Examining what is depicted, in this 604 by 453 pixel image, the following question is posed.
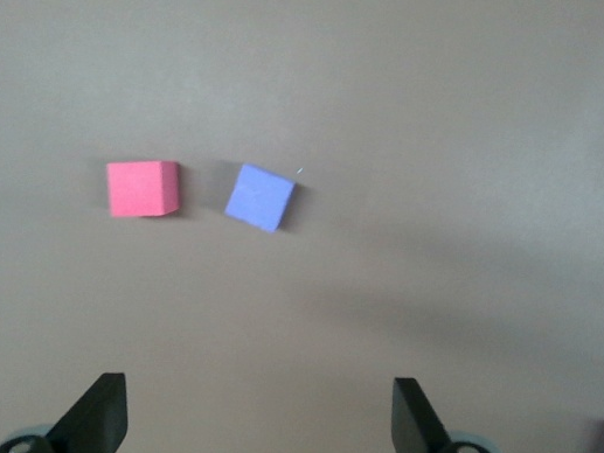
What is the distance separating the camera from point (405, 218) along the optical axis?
0.550 m

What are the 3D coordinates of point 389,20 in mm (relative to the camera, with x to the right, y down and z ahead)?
(100, -236, 521)

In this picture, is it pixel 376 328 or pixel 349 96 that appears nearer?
pixel 349 96

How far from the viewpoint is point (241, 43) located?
52.6cm

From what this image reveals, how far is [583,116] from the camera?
0.532 metres

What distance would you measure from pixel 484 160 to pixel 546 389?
301 mm

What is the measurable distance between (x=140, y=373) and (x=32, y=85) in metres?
0.383

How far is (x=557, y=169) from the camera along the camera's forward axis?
21.29 inches

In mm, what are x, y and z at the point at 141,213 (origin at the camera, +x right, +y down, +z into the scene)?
(-177, -15, 496)

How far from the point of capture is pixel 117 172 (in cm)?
49.1

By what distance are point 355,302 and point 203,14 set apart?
1.276ft

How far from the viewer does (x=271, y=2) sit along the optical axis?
520 mm

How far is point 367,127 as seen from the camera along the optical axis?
537 millimetres

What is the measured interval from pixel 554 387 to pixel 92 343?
592 mm

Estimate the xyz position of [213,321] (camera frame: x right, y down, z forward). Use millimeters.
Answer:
(-113, 121, 570)

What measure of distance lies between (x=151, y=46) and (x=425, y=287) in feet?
1.442

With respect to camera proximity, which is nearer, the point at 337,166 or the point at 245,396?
the point at 337,166

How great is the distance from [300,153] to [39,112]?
0.323m

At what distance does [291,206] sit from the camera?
0.550m

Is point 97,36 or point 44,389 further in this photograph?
point 44,389

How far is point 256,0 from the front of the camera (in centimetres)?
52.0
